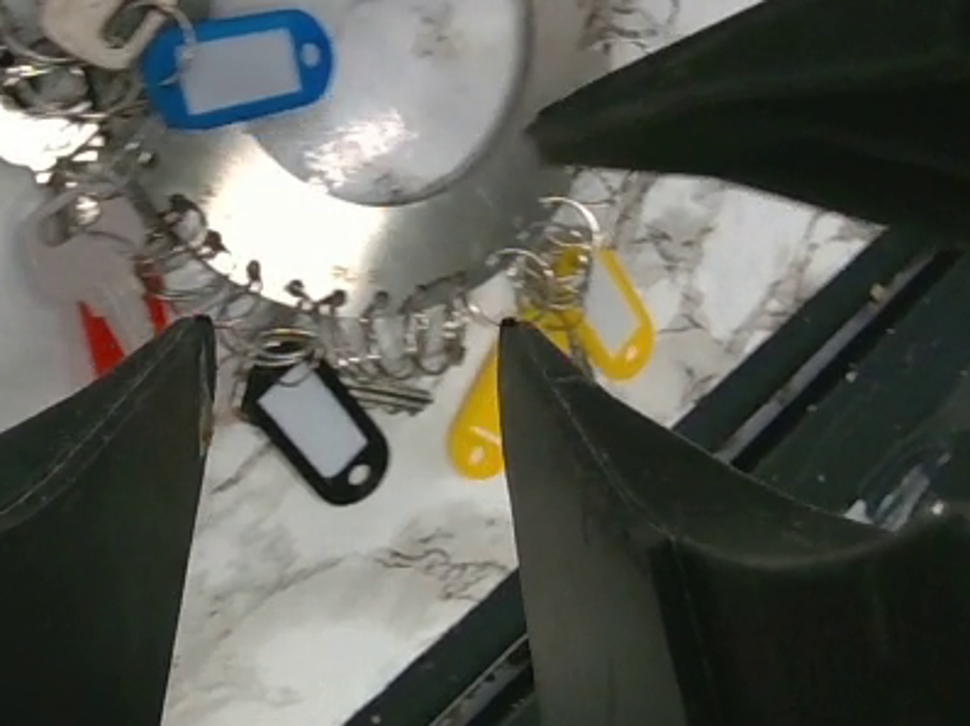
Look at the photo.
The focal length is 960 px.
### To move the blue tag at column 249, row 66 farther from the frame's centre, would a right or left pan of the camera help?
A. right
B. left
A.

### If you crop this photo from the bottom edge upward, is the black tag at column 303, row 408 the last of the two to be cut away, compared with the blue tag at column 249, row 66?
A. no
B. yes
A.

